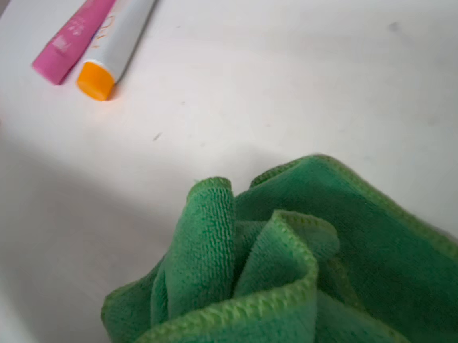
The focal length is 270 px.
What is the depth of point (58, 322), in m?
0.191
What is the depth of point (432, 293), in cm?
9.1
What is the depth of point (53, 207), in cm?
21.9
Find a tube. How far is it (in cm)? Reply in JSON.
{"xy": [108, 55], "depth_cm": 21.1}
